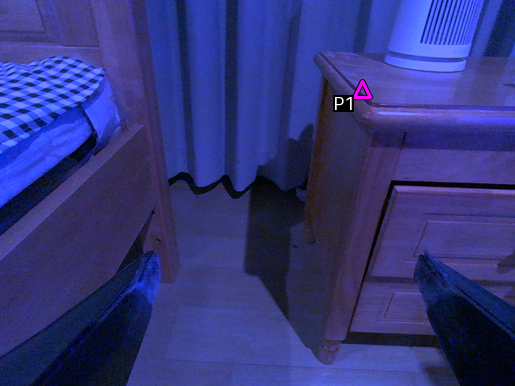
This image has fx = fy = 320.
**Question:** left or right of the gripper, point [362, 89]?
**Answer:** right

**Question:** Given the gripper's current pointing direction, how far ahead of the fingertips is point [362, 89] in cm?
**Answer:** 32.7

